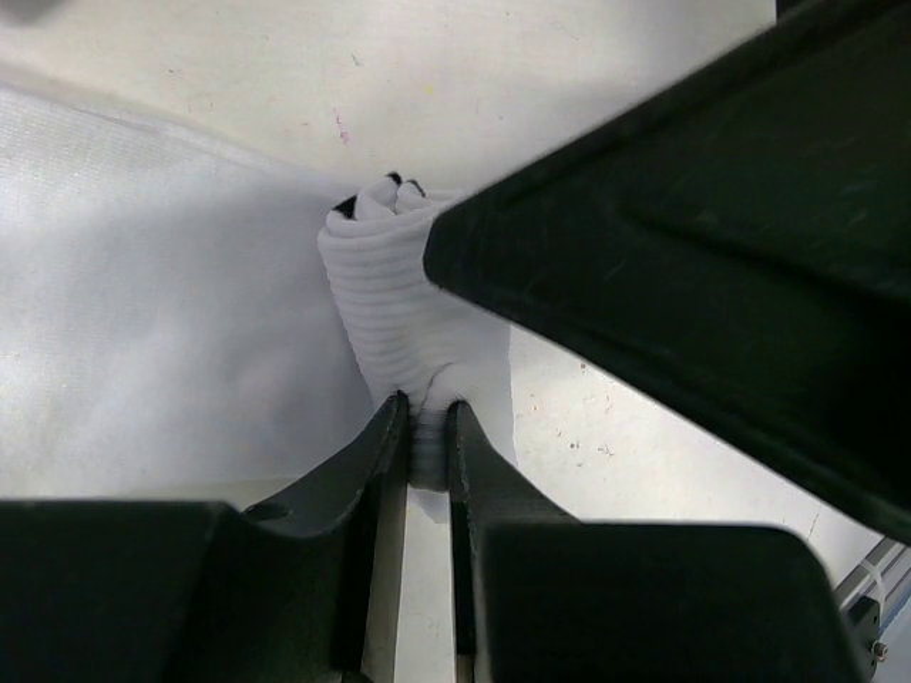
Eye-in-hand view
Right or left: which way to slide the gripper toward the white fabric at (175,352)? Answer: left
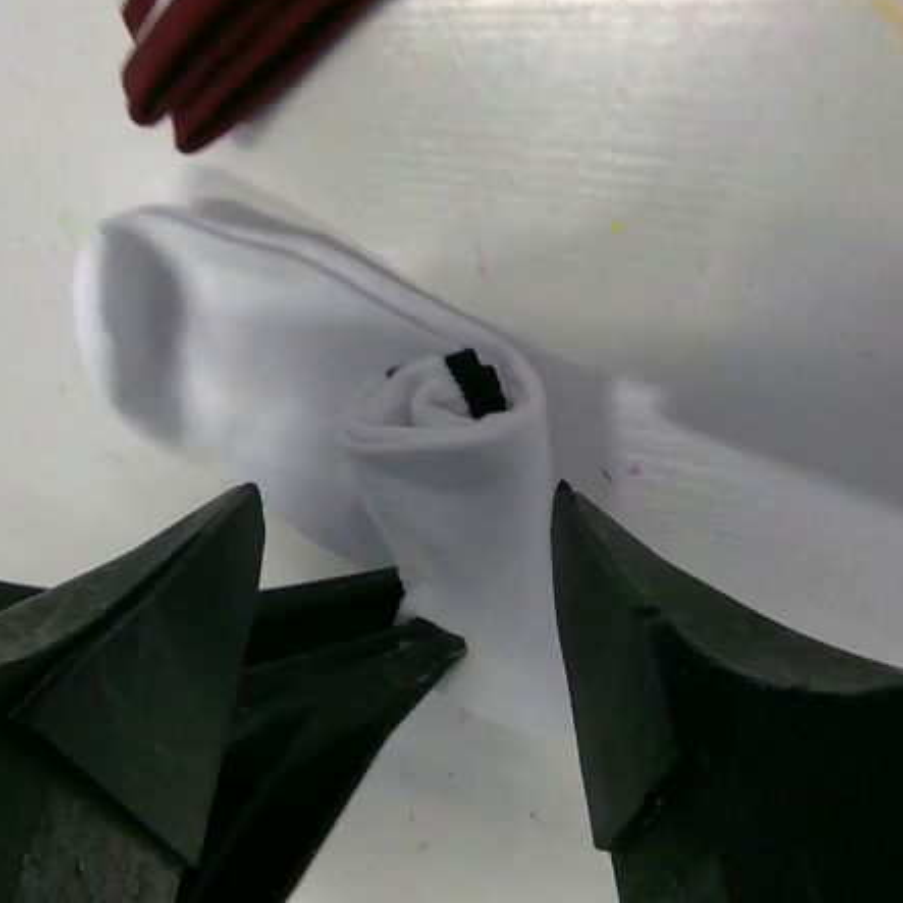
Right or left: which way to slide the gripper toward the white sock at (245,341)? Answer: left
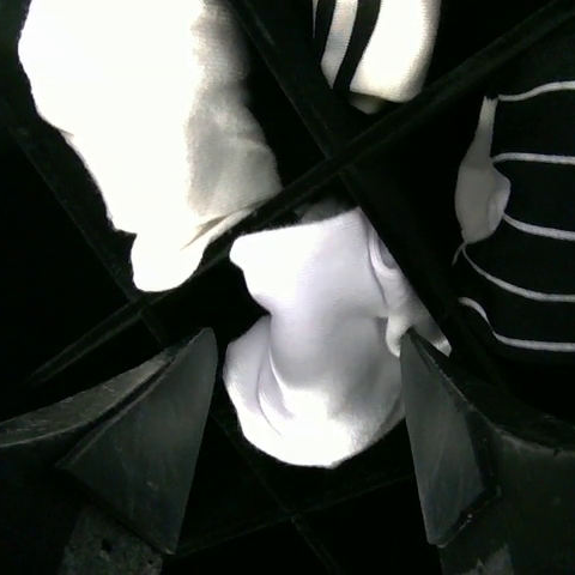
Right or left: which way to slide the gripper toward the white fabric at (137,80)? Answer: left
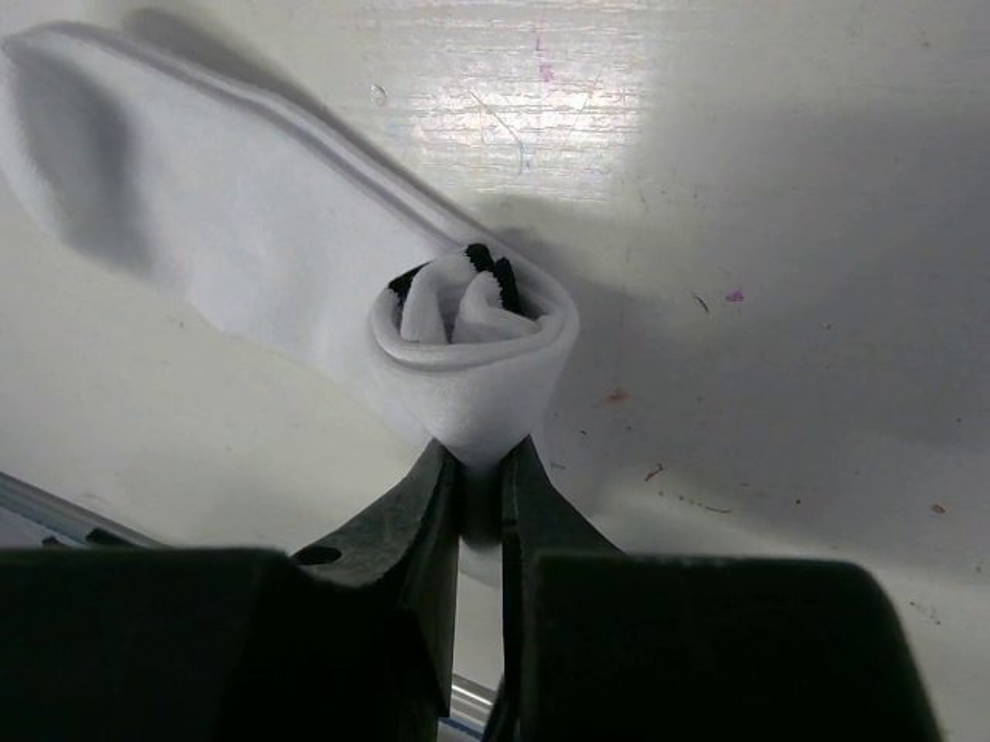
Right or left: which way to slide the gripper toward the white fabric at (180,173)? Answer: left
